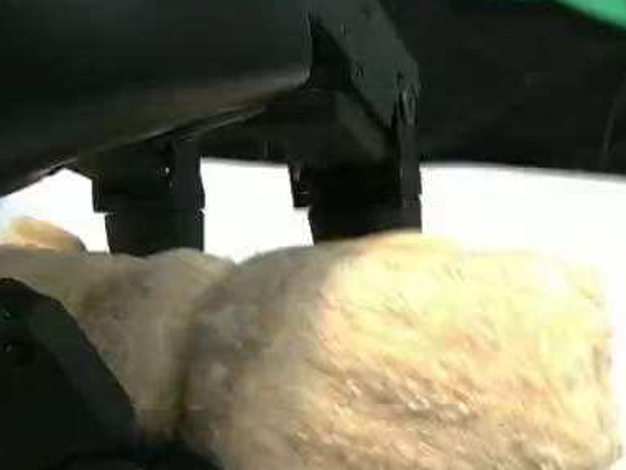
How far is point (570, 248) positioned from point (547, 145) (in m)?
0.413

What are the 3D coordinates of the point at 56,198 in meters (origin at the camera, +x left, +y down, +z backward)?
(0.166, -0.024, -0.423)

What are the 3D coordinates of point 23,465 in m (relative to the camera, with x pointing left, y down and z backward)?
(0.037, 0.030, -0.083)

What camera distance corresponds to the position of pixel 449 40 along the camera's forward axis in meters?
0.750

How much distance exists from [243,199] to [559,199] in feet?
0.753

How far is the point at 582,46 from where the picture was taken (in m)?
0.735

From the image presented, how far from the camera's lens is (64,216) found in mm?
404

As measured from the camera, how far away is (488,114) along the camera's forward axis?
0.779m

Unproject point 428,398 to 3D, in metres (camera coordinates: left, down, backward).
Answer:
(-0.017, 0.024, -0.093)

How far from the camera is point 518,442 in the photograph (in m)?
0.091

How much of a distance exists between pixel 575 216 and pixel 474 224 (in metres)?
0.081

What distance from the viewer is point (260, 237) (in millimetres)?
399

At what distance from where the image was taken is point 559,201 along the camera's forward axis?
0.470m

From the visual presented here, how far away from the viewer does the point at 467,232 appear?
420 millimetres

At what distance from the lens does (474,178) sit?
0.496 metres
